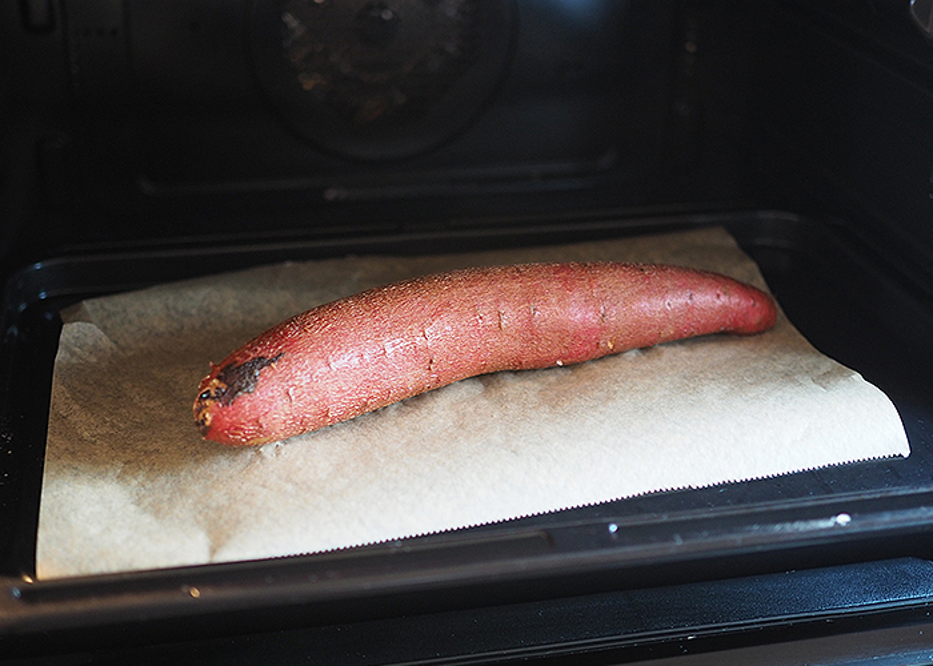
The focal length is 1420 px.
Question: Please determine how far apart the sweet potato at [459, 338] and the parchment paper at [411, 442] are. (Unit: millimetres) Return JSON.
Answer: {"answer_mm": 53}

Question: What is the true length of the sweet potato at [459, 338], not its size in pixels (millimetres)? Return JSON.
Answer: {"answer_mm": 240}

Question: The parchment paper, length end to end (millimetres)? Return JSON.
Answer: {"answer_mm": 332}

